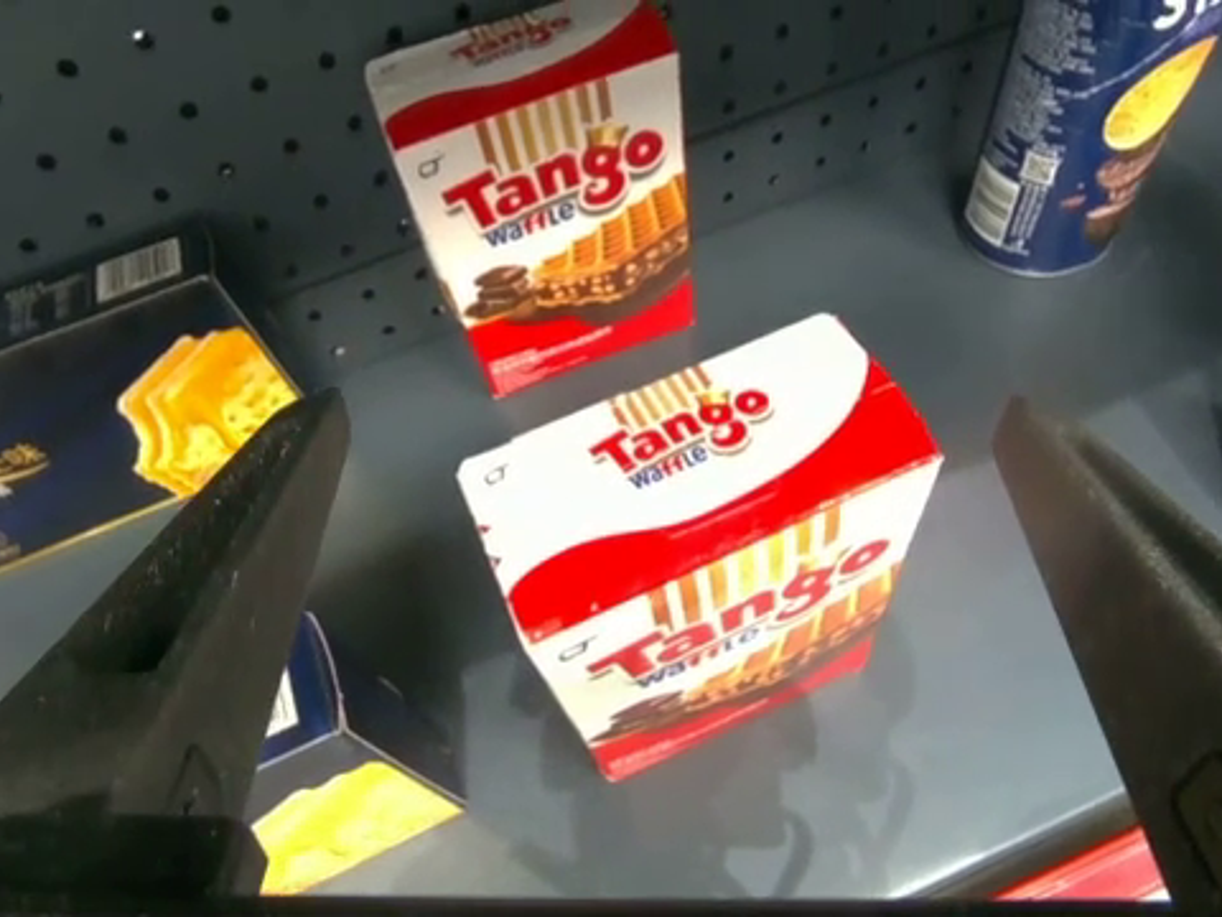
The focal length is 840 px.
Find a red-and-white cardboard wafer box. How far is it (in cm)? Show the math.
Position in the image: (698, 513)
Edges: (520, 630), (932, 443)
Apparent span = sqrt((932 - 520)^2 + (630 - 443)^2) = 452 px
True span ≈ 9.6 cm
Depth = focal length * true span / apparent span = 840 * 9.6 / 452 = 17.8 cm
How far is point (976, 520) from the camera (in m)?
0.320
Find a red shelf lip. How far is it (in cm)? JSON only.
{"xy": [1111, 869], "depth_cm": 25.6}
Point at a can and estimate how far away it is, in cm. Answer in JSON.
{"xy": [1106, 59], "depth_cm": 29.0}
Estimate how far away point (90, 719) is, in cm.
7.0
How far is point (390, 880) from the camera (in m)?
0.277
